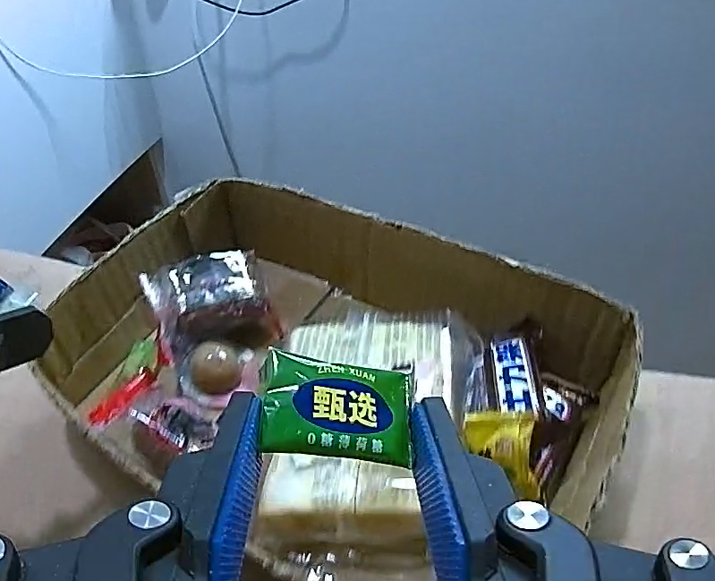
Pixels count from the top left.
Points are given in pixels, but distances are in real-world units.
Please estimate how far the point at x=378, y=266 lies from the point at x=515, y=524. Tell me briefly.
Answer:
Straight line: 236 millimeters.
What's the z-distance of the point at x=16, y=239 from the camera? Tell me briefly.
Answer:
Depth: 556 millimeters.
Guess how far the point at x=184, y=547 is from the lens. Tell me briefly.
Answer:
That's 73 millimeters.
what depth is the point at x=528, y=553 at
Tell me briefly.
Answer:
Roughly 72 millimeters.
So how far away from us is the point at x=515, y=524 in this picture? Tell me briefly.
Answer:
The camera is 77 millimeters from the point at x=515, y=524.
